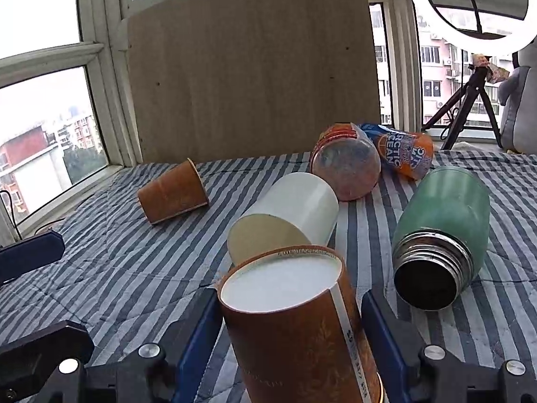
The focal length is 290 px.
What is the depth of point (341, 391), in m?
0.10
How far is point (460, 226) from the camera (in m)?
0.17
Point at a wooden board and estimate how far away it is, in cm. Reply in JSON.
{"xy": [251, 61], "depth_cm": 48.2}
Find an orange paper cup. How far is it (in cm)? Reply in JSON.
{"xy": [303, 349], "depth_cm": 9.0}
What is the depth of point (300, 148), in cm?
52.9
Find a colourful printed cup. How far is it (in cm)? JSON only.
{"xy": [346, 163], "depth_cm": 31.8}
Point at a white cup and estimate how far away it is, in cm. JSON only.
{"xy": [289, 217], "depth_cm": 19.7}
